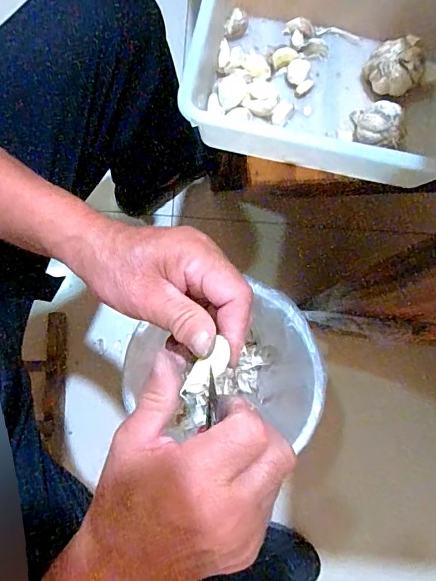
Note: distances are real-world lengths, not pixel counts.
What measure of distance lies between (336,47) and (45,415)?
674 mm

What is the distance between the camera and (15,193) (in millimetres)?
274

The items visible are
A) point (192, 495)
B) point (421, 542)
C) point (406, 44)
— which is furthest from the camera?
point (421, 542)

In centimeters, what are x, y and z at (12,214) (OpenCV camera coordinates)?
(-13.7, -5.1, 27.5)

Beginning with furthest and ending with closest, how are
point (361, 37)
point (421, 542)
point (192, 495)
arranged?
point (421, 542) → point (361, 37) → point (192, 495)

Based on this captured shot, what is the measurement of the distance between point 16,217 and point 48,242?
0.091ft

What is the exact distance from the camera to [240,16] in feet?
1.480

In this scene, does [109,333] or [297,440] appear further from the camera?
[109,333]

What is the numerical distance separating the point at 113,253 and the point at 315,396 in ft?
1.185

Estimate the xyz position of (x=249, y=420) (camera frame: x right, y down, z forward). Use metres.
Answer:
(0.015, 0.066, 0.229)

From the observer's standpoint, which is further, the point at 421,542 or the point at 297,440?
the point at 421,542

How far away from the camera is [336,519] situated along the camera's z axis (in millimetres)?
788

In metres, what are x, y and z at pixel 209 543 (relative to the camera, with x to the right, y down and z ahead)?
(-0.006, 0.122, 0.220)

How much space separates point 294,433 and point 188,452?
1.096 ft

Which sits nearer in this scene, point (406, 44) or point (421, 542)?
point (406, 44)

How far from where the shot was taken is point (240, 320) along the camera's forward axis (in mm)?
249

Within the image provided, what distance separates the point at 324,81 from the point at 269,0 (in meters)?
0.105

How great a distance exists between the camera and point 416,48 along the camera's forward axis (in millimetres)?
424

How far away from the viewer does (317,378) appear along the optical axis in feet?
1.762

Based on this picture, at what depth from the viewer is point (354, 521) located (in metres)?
0.782

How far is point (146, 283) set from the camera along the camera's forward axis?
0.251m

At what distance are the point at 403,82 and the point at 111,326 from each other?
582mm

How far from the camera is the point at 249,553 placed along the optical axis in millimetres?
232
